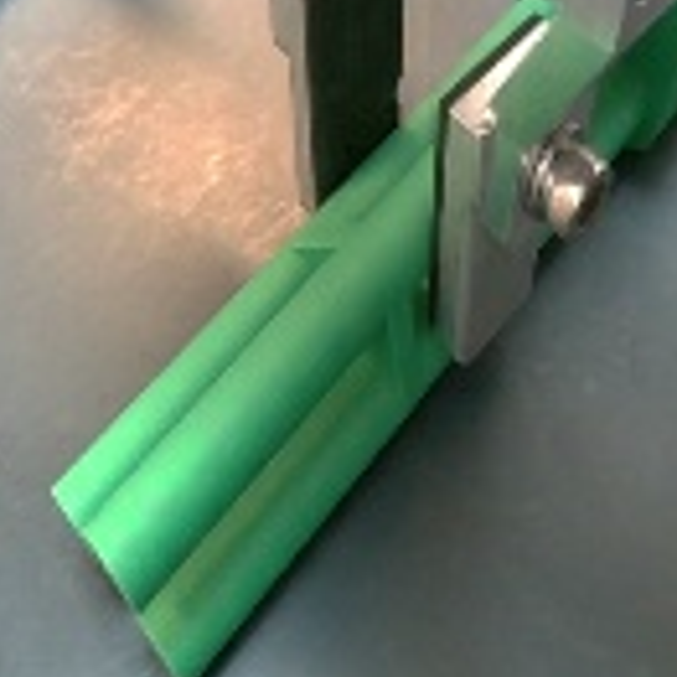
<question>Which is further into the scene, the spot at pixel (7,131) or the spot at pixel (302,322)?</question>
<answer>The spot at pixel (7,131)</answer>
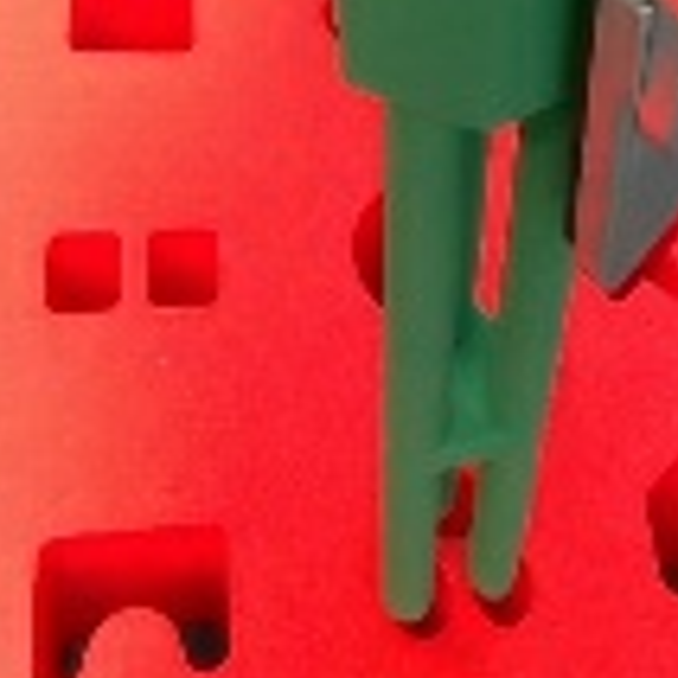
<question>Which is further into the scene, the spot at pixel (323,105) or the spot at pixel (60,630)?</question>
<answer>The spot at pixel (323,105)</answer>
